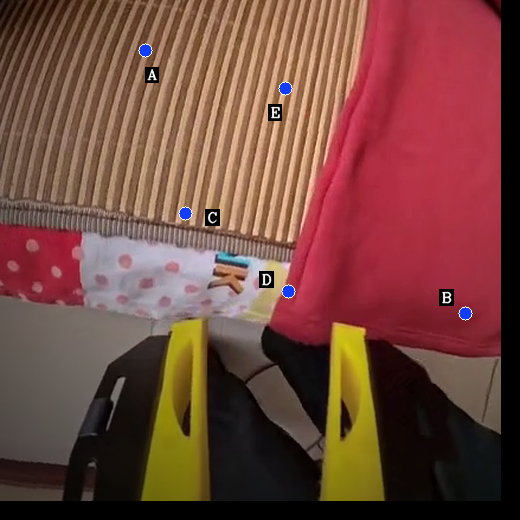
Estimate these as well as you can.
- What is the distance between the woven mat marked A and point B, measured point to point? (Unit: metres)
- Roughly 0.436 m.
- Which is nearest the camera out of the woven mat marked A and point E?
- The woven mat marked A.
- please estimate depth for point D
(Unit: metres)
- Roughly 0.298 m.
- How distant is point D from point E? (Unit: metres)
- Roughly 0.180 m.
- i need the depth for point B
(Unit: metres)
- Roughly 0.360 m.
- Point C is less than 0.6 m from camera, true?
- Yes.
